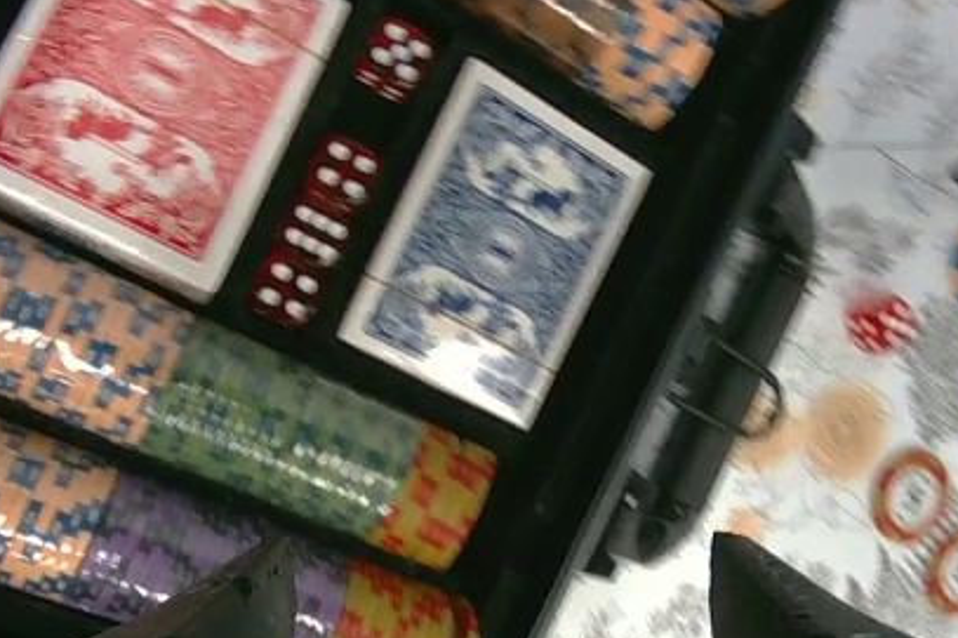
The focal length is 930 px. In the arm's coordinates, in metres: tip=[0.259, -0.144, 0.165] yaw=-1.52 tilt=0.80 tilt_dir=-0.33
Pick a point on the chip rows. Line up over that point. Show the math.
Chip rows: at (170, 382)
Spot straight below the gripper: (355, 465)
Offset right in the image ~ -0.047 m
Offset up in the image ~ 0.024 m
Image right, in the arm's axes = (cos(yaw), sin(yaw)) = (cos(-1.52), sin(-1.52)) = (0.051, -0.999)
Image up, in the arm's axes = (-sin(yaw), cos(yaw)) = (0.999, 0.051)
Move = offset right * image right + offset up * image up = -0.047 * (0.051, -0.999) + 0.024 * (0.999, 0.051) = (0.022, 0.048) m
New position = tip + move = (0.259, -0.144) + (0.022, 0.048) = (0.281, -0.096) m
Distance to move = sqrt(0.022**2 + 0.048**2) = 0.053 m
Already lined up (within 0.02 m)? 0.053 >= 0.02, so no
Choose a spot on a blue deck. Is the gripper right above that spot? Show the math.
Blue deck: at (497, 231)
Spot straight below the gripper: (355, 465)
Offset right in the image ~ 0.047 m
Offset up in the image ~ 0.066 m
Image right, in the arm's axes = (cos(yaw), sin(yaw)) = (cos(-1.52), sin(-1.52)) = (0.051, -0.999)
Image up, in the arm's axes = (-sin(yaw), cos(yaw)) = (0.999, 0.051)
Move = offset right * image right + offset up * image up = 0.047 * (0.051, -0.999) + 0.066 * (0.999, 0.051) = (0.068, -0.044) m
New position = tip + move = (0.259, -0.144) + (0.068, -0.044) = (0.327, -0.188) m
Distance to move = sqrt(0.068**2 + (-0.044)**2) = 0.081 m
Lined up (within 0.02 m)? 0.081 >= 0.02, so no
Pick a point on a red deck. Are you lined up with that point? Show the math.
Red deck: at (147, 69)
Spot straight below the gripper: (355, 465)
Offset right in the image ~ -0.049 m
Offset up in the image ~ 0.102 m
Image right, in the arm's axes = (cos(yaw), sin(yaw)) = (cos(-1.52), sin(-1.52)) = (0.051, -0.999)
Image up, in the arm's axes = (-sin(yaw), cos(yaw)) = (0.999, 0.051)
Move = offset right * image right + offset up * image up = -0.049 * (0.051, -0.999) + 0.102 * (0.999, 0.051) = (0.099, 0.054) m
New position = tip + move = (0.259, -0.144) + (0.099, 0.054) = (0.358, -0.090) m
Distance to move = sqrt(0.099**2 + 0.054**2) = 0.113 m
Lined up (within 0.02 m)? 0.113 >= 0.02, so no
